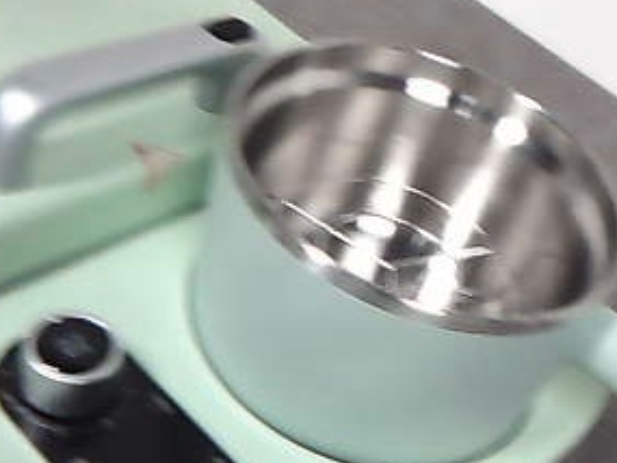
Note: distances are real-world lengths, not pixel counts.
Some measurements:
Q1. Measure pixel (256,42) to pixel (276,191), straight line. A rough figure will do. Say it as you would aloud.
A1. seven centimetres

Q2. Measure pixel (50,107) to pixel (245,390), straight line. A rough figure will do. Say it as you would aloud.
A2. twelve centimetres

Q3. Measure pixel (598,115) to pixel (492,431), straight line. A rough figure will do. Say it as you would aloud.
A3. forty-two centimetres

